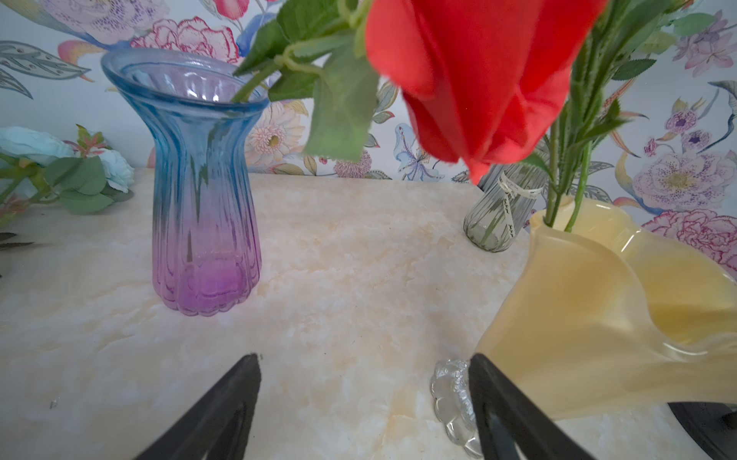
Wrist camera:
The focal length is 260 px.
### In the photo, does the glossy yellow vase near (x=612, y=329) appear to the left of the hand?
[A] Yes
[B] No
B

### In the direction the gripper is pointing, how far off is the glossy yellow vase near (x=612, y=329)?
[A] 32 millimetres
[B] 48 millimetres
A

